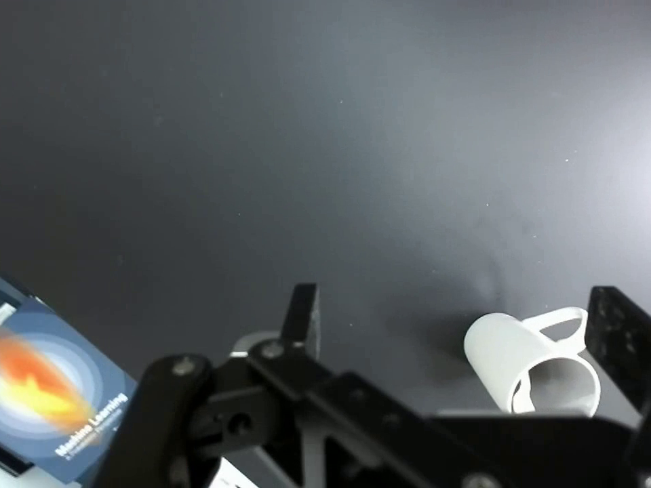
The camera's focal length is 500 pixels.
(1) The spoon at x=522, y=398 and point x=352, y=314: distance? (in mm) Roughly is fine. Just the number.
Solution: 182
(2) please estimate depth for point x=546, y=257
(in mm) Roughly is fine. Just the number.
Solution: 520
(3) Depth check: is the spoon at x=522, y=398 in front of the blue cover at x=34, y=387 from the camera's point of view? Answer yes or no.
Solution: yes
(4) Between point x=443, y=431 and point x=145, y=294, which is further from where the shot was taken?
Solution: point x=145, y=294
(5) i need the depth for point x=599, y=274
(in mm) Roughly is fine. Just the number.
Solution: 530
